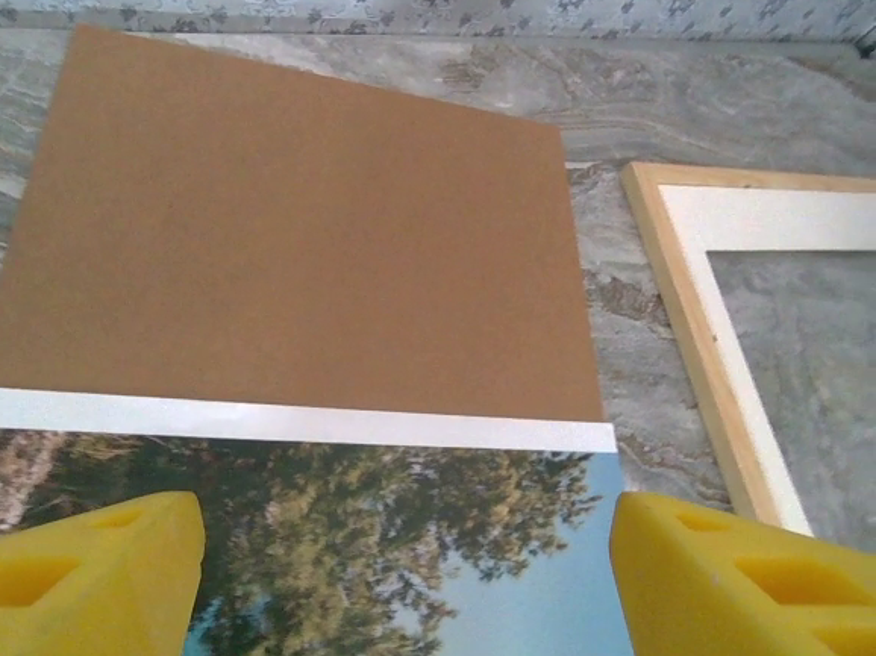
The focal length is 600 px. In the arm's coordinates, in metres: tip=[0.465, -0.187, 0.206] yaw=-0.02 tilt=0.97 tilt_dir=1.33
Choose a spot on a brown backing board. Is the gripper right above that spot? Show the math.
Brown backing board: pixel (241, 229)
Going straight down, the gripper lands at: (275, 581)
Error right in the image: about -0.034 m
Error up in the image: about 0.165 m
Image right, in the arm's axes = (cos(yaw), sin(yaw)) = (cos(-0.02), sin(-0.02)) = (1.000, -0.020)
Image up, in the arm's axes = (-sin(yaw), cos(yaw)) = (0.020, 1.000)
Move = error right * image right + error up * image up = -0.034 * (1.000, -0.020) + 0.165 * (0.020, 1.000) = (-0.031, 0.166) m
Goal = tip + move = (0.465, -0.187) + (-0.031, 0.166) = (0.434, -0.021) m
Length of the move = sqrt((-0.031)^2 + 0.166^2) = 0.169 m
Lined up (within 0.02 m)? 0.169 >= 0.02, so no
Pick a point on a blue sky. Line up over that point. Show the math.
Blue sky: pixel (553, 615)
Going straight down, the gripper lands at: (275, 581)
Error right in the image: about 0.130 m
Error up in the image: about -0.013 m
Image right, in the arm's axes = (cos(yaw), sin(yaw)) = (cos(-0.02), sin(-0.02)) = (1.000, -0.020)
Image up, in the arm's axes = (-sin(yaw), cos(yaw)) = (0.020, 1.000)
Move = error right * image right + error up * image up = 0.130 * (1.000, -0.020) + (-0.013) * (0.020, 1.000) = (0.130, -0.016) m
Goal = tip + move = (0.465, -0.187) + (0.130, -0.016) = (0.595, -0.203) m
Length of the move = sqrt(0.130^2 + (-0.016)^2) = 0.131 m
Lined up already (within 0.02 m)? 0.131 >= 0.02, so no
